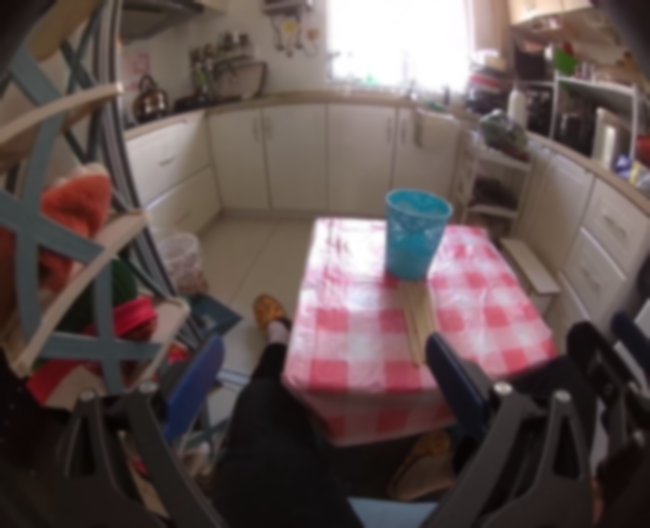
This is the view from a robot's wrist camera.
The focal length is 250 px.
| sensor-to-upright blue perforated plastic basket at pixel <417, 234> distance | 43.4 cm |
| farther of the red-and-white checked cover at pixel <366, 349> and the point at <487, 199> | The point at <487, 199> |
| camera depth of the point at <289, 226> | 154.4 cm |
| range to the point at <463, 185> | 115.8 cm |
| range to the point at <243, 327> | 94.1 cm |
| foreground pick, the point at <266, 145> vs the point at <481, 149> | The point at <481, 149> |
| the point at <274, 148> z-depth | 132.2 cm |
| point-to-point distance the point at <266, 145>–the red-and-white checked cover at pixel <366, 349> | 131.1 cm |
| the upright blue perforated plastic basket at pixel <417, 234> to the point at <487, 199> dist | 99.4 cm |
